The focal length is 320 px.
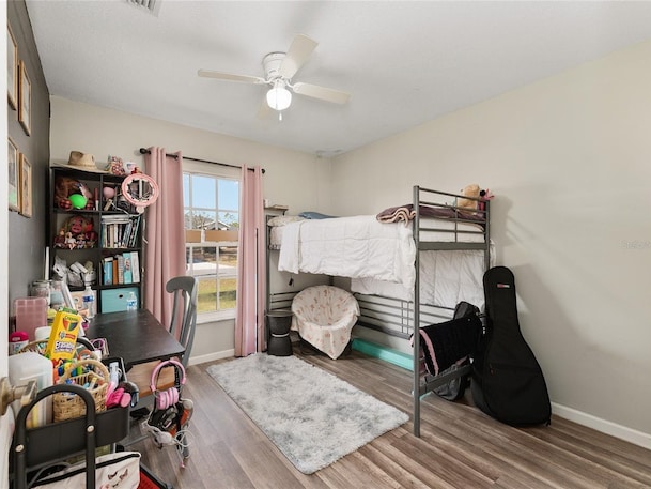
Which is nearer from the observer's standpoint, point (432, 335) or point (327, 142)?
point (432, 335)

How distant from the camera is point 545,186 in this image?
2.41 metres

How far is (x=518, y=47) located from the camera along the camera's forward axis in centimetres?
201

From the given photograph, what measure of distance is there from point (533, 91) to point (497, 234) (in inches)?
43.6

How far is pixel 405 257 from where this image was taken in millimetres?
2210

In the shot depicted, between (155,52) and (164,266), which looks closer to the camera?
(155,52)

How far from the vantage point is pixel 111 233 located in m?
2.65

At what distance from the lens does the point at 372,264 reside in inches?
99.8

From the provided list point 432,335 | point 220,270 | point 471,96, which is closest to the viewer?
point 432,335

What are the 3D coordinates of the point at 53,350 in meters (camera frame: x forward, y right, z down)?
(0.92, -0.79, 0.31)

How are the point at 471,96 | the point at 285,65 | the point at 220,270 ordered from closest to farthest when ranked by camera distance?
the point at 285,65 → the point at 471,96 → the point at 220,270

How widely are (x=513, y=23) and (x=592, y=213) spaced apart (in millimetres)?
1324

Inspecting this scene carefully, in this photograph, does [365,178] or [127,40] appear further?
[365,178]

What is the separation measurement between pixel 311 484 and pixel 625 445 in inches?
77.0

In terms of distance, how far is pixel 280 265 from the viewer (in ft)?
11.6

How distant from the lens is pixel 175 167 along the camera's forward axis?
10.3 ft

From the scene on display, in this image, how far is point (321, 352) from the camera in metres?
3.60

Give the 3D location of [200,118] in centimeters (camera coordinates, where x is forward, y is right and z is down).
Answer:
(307, -120, -121)

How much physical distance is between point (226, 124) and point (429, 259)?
239 cm

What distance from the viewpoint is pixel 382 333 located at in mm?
3677

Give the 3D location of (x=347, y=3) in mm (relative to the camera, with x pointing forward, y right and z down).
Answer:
(1637, 113, -1221)

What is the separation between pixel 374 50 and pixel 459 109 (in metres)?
1.26

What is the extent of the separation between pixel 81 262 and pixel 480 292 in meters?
3.35
